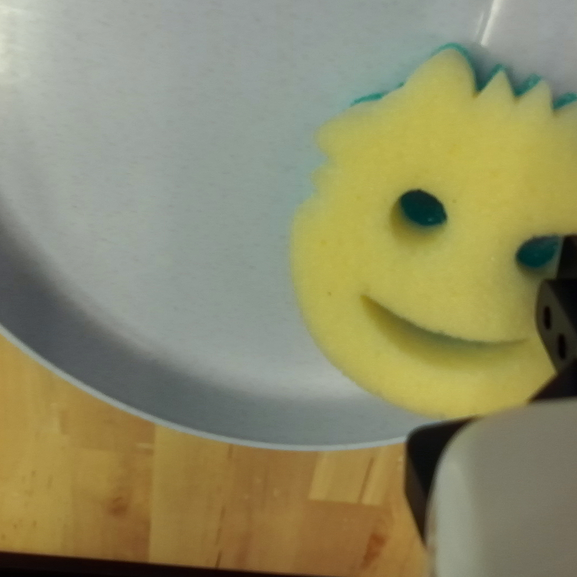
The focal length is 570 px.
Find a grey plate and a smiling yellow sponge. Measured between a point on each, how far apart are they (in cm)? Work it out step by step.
Grey plate: at (93, 157), depth ≈ 17.8 cm
Smiling yellow sponge: at (475, 171), depth ≈ 14.8 cm
Difference in the image plane ≈ 11.4 cm
Depth difference = 17.8 - 14.8 = 3.0 cm
Straight-line distance = √(difference in the image plane² + depth difference²) = √(11.4² + 3.0²) = 11.8 cm
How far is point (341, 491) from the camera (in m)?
0.266
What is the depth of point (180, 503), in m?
0.264
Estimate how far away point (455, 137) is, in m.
0.146
